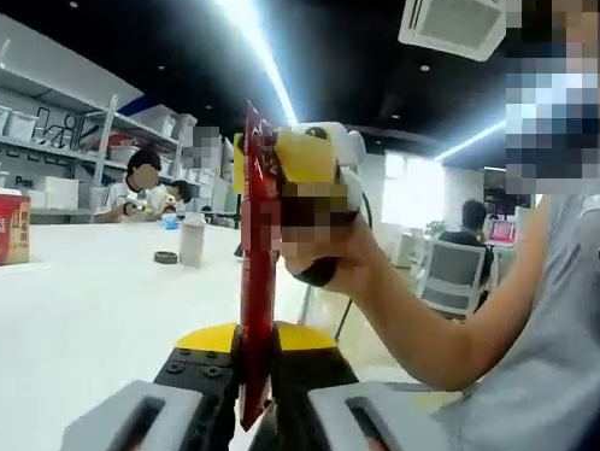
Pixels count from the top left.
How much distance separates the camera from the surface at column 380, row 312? 24.8 centimetres
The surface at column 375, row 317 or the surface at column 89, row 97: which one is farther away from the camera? the surface at column 89, row 97
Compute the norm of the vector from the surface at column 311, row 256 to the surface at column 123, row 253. 74.8 centimetres
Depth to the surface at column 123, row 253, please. 68.7 centimetres
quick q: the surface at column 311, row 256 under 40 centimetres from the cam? yes
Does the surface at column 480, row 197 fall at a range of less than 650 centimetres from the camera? yes
